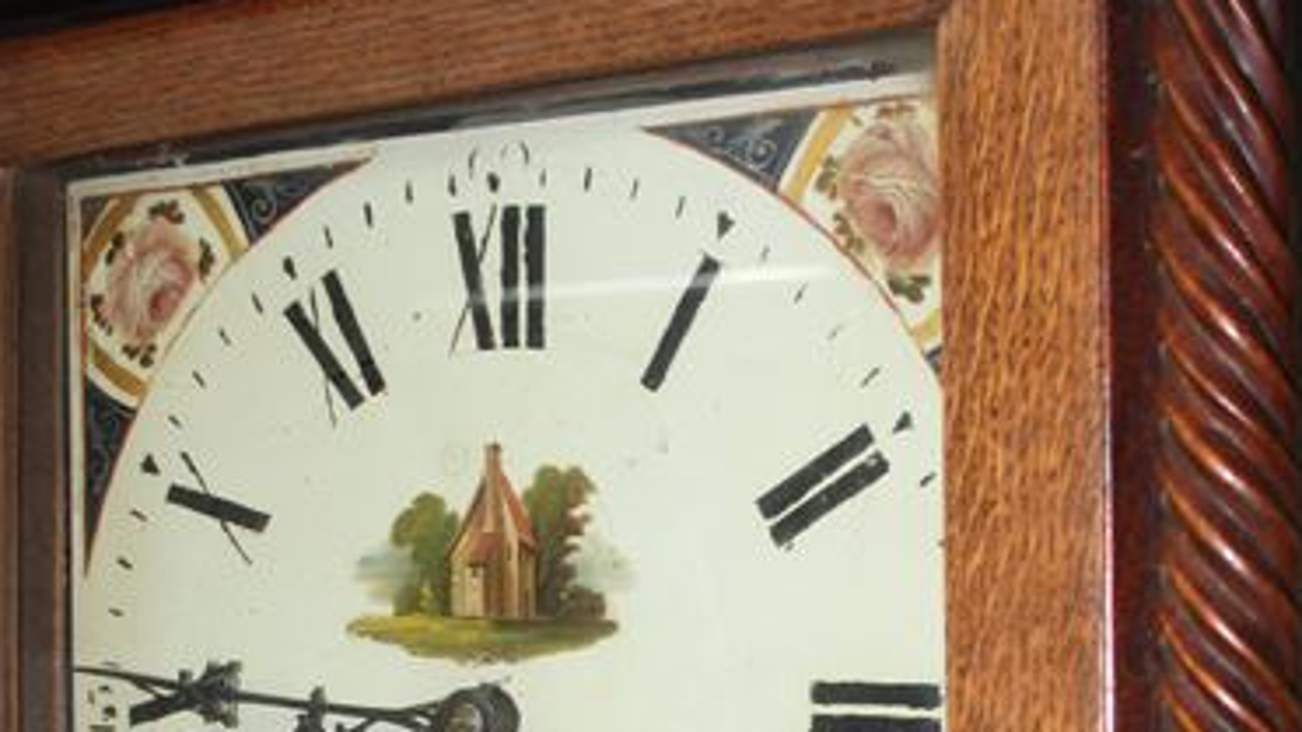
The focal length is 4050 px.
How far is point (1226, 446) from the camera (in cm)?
93.4
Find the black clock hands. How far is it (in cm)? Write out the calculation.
Location: (309, 712)
Opposite edges: (75, 670), (516, 730)
Apparent size = sqrt((516 - 75)**2 + (730 - 670)**2) = 445 px
Real size ~ 12.1 cm
Depth = focal length * real size / apparent size = 4050 * 12.1 / 445 = 110.1 cm
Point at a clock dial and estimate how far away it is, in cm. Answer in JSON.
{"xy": [519, 712], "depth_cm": 106.4}
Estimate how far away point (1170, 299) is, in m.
0.939
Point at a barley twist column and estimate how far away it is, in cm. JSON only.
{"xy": [1226, 712], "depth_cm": 93.7}
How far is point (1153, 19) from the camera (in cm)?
94.7
